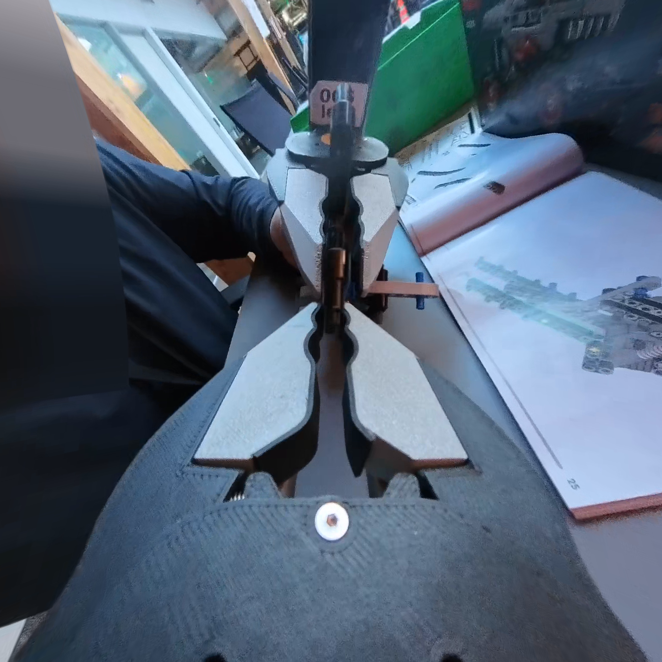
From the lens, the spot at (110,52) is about 323 cm away.
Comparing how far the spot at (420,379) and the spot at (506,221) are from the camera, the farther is the spot at (506,221).
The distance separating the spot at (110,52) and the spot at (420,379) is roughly 521 cm.
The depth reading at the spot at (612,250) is 16 cm.
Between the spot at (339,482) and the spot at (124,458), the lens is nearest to the spot at (339,482).
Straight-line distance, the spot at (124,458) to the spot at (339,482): 22 cm.
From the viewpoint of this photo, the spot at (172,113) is 376 cm away.
